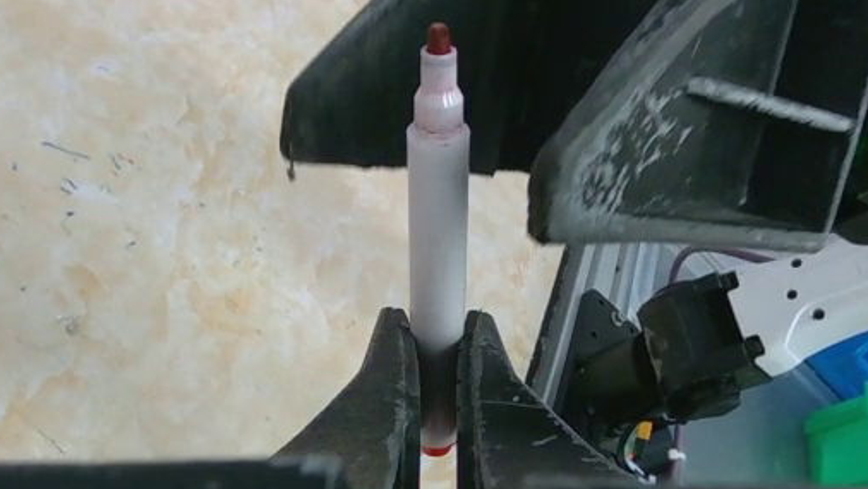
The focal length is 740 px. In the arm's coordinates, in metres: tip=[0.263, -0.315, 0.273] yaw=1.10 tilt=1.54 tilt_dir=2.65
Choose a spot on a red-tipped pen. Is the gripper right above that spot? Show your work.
Red-tipped pen: pixel (438, 217)
Spot straight below the gripper: (442, 329)
Error right in the picture ~ -0.025 m
Error up in the picture ~ -0.006 m (as if seen from straight overhead; perspective puts the point's pixel above the landing spot)
Picture right, in the arm's axes = (cos(yaw), sin(yaw)) = (cos(1.10), sin(1.10)) = (0.454, 0.891)
Picture up, in the arm's axes = (-sin(yaw), cos(yaw)) = (-0.891, 0.454)
Move = error right * picture right + error up * picture up = -0.025 * (0.454, 0.891) + (-0.006) * (-0.891, 0.454) = (-0.006, -0.025) m
Target = tip + move = (0.263, -0.315) + (-0.006, -0.025) = (0.257, -0.340) m
Length of the move = sqrt((-0.006)**2 + (-0.025)**2) = 0.026 m
Lined up (within 0.02 m)? 0.026 >= 0.02, so no
